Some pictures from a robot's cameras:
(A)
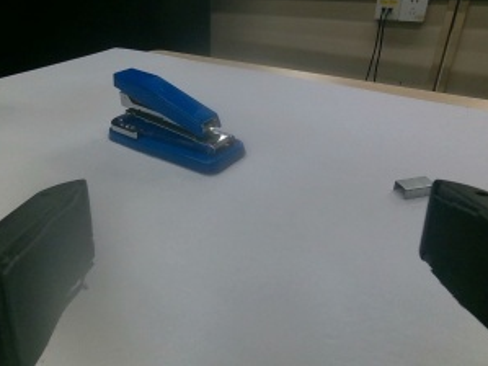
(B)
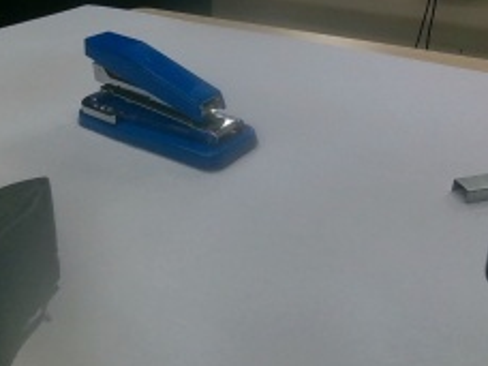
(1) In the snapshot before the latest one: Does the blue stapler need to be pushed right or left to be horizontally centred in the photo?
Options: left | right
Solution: right
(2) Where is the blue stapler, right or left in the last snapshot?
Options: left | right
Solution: left
